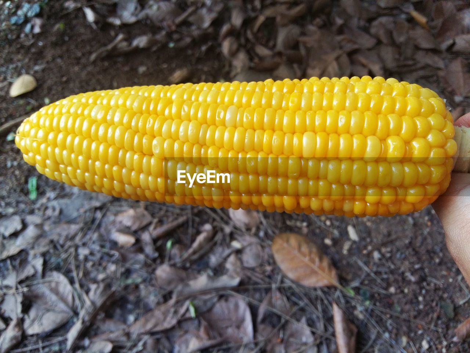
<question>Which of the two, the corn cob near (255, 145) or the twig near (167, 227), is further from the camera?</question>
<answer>It would be the twig.</answer>
